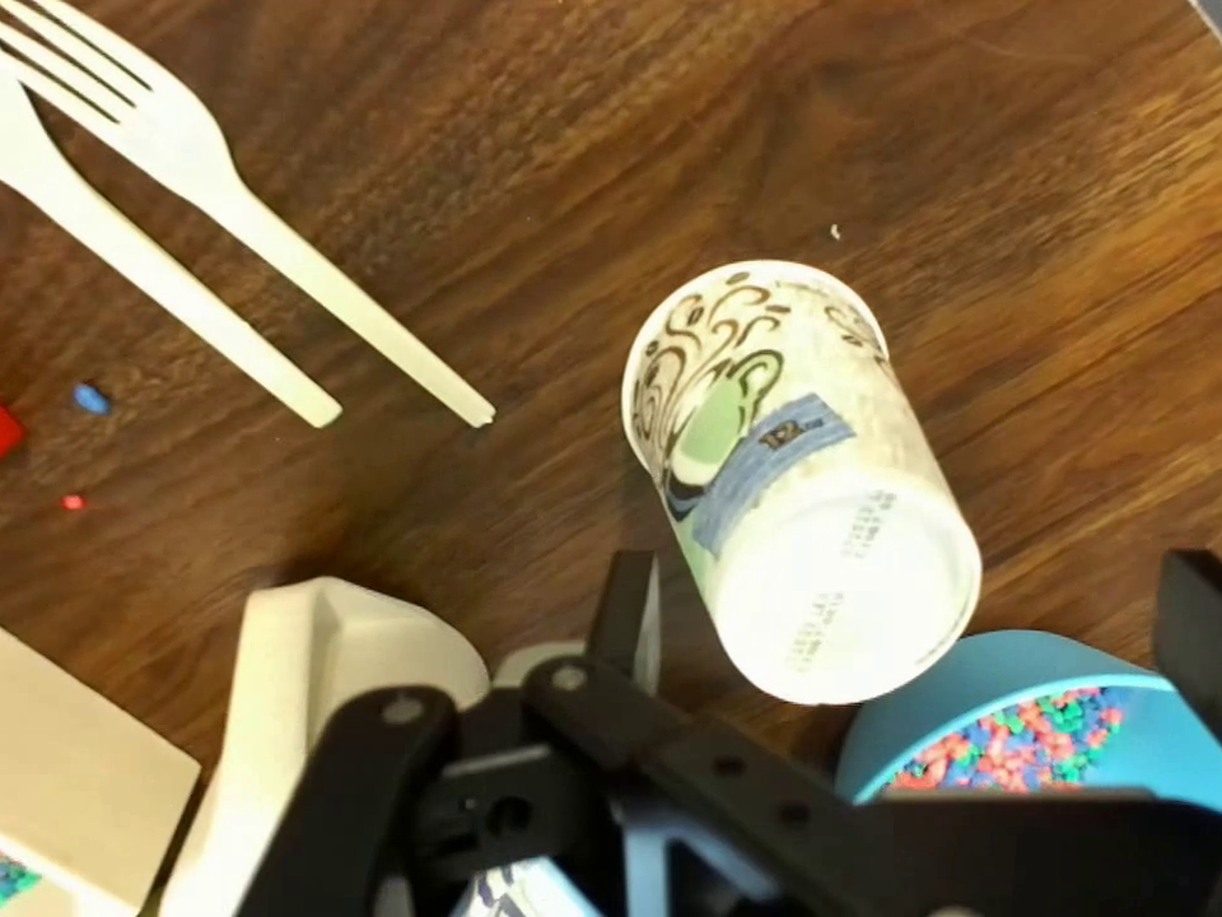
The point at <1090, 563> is 0.0 centimeters above the tabletop.
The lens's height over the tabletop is 27.2 centimeters.
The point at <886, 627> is 11.1 centimeters above the tabletop.
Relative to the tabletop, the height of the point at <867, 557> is 11.2 centimeters.
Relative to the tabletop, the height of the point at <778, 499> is 10.8 centimeters.
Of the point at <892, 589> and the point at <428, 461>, the point at <428, 461> is lower.
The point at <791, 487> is 10.8 centimeters above the tabletop.
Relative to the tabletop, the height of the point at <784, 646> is 11.1 centimeters.
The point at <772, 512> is 10.9 centimeters above the tabletop.
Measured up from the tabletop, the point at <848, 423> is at 9.2 centimeters.
